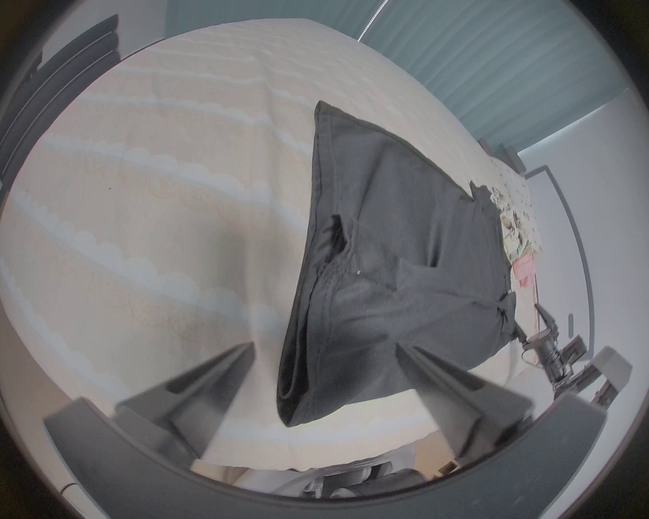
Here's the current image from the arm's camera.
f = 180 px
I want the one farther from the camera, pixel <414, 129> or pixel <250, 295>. Pixel <414, 129>
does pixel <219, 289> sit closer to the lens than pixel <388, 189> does Yep
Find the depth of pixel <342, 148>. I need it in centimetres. Approx. 16.5 centimetres
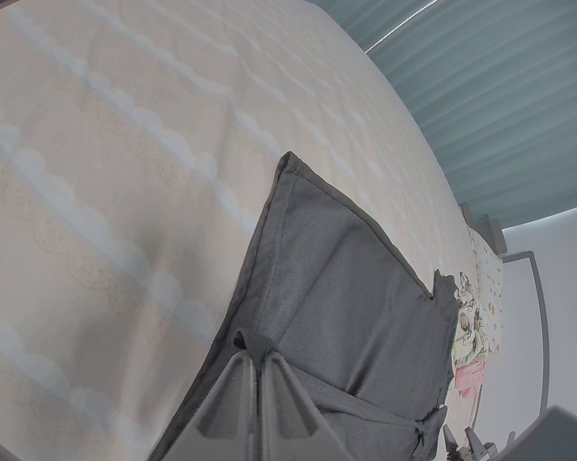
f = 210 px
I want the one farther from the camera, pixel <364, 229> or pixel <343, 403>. Pixel <364, 229>
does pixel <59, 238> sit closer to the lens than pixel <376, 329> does Yep
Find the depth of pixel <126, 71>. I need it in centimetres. Approx. 12.0 centimetres
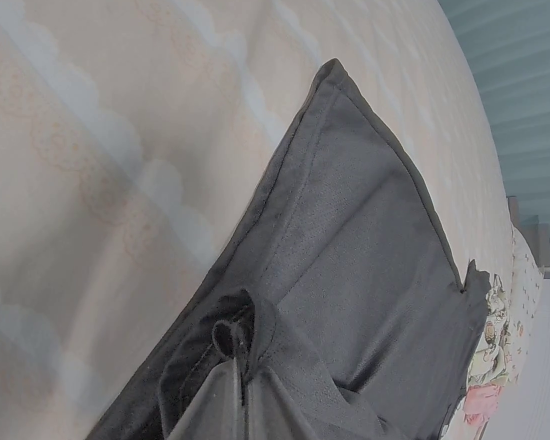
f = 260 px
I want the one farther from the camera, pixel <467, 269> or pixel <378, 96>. Pixel <467, 269>
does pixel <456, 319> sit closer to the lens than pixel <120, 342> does Nope
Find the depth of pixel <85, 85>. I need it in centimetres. Approx. 8.2 centimetres
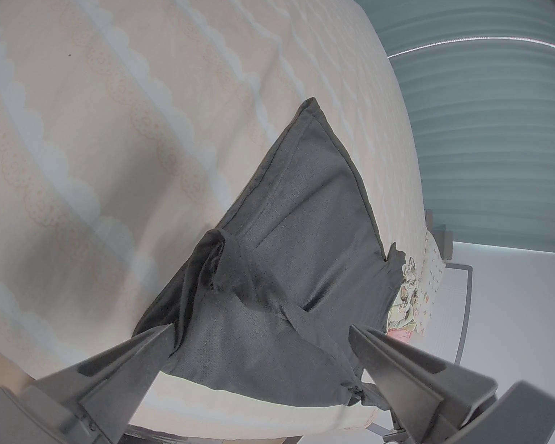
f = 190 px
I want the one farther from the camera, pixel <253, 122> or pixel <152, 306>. Pixel <253, 122>
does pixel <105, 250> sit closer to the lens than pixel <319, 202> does Yep
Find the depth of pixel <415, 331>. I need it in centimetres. Approx. 106.0 centimetres
